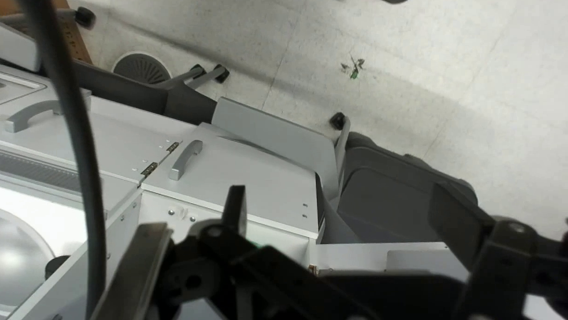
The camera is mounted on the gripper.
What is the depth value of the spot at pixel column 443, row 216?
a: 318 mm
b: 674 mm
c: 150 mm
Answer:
c
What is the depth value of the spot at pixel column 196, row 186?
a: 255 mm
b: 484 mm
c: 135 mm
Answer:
b
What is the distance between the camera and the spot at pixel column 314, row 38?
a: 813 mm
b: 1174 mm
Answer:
b
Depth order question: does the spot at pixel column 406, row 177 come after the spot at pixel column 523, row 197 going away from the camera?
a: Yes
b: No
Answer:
b
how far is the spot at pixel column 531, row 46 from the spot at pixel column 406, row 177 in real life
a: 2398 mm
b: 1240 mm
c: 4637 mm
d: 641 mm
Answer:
d
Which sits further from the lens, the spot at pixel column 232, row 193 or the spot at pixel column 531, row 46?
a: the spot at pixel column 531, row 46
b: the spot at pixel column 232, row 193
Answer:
a
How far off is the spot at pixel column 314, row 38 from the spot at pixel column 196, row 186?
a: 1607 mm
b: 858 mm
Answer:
b
